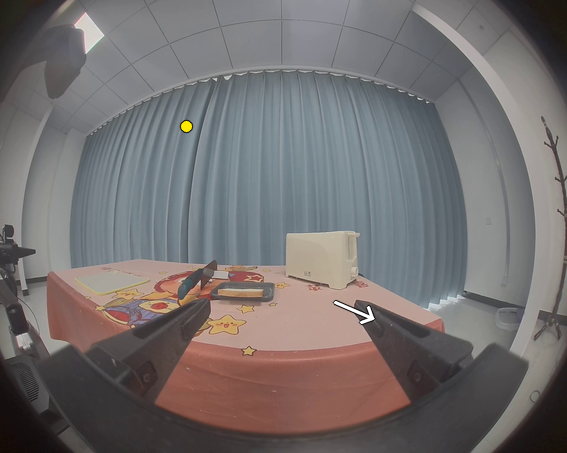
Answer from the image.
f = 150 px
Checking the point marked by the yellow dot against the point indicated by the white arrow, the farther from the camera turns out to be the point marked by the yellow dot.
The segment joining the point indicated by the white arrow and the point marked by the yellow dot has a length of 1.96 m.
